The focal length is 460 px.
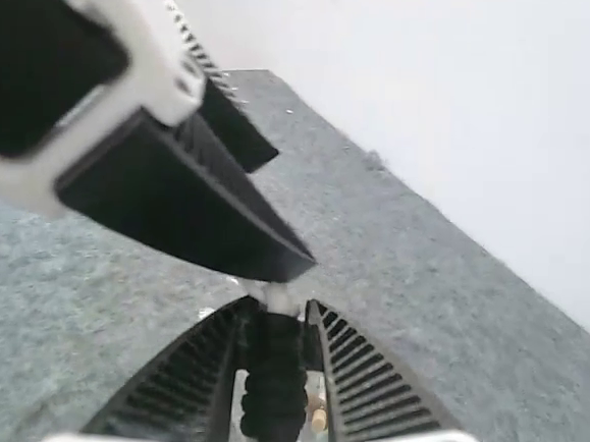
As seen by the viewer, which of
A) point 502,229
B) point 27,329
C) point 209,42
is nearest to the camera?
point 27,329

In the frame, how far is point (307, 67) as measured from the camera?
0.654m

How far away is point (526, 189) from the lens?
0.465 m

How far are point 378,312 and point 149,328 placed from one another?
17.2 cm

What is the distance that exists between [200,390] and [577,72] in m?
0.452

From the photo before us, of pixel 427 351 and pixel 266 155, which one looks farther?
pixel 427 351

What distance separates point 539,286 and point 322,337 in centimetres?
43.8

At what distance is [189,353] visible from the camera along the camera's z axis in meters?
0.102

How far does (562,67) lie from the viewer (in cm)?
41.7

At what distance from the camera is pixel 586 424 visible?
1.110 ft

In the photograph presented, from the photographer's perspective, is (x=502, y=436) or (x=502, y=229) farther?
(x=502, y=229)

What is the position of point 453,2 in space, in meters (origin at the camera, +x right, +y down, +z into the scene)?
(0.169, -0.233, 0.482)

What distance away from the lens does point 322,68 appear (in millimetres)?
634

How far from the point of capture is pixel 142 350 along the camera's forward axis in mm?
293

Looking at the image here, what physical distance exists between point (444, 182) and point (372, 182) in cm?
8.6

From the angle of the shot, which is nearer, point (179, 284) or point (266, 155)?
point (266, 155)

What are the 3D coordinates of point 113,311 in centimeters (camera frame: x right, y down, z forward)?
(-11.9, 5.9, 30.9)

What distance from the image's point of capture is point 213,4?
2.546ft

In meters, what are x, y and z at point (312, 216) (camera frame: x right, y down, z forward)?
(0.017, -0.004, 0.443)

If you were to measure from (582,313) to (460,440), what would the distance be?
449 millimetres

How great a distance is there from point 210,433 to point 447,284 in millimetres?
368

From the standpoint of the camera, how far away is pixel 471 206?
510mm

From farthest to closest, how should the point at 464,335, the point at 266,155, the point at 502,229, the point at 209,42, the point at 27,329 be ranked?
1. the point at 209,42
2. the point at 502,229
3. the point at 464,335
4. the point at 27,329
5. the point at 266,155
